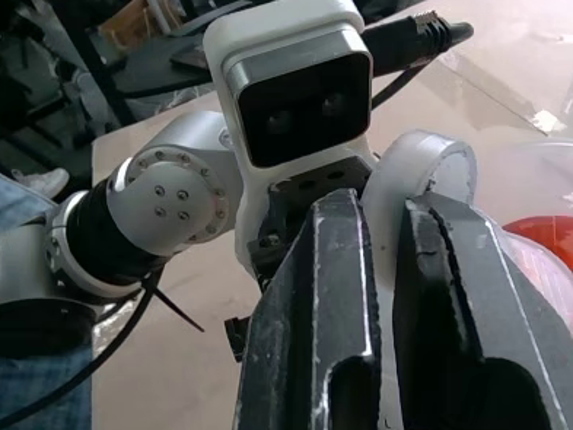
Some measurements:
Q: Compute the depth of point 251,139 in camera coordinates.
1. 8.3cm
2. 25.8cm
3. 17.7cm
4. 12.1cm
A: 3. 17.7cm
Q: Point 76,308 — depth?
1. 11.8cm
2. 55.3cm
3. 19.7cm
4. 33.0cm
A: 4. 33.0cm
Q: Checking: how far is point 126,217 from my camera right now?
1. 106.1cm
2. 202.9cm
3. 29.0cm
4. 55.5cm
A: 3. 29.0cm
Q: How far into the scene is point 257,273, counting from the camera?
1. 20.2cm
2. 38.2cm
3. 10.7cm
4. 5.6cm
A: 1. 20.2cm
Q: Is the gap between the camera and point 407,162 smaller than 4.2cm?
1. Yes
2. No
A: 2. No
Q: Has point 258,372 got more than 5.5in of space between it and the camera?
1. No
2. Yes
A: 1. No
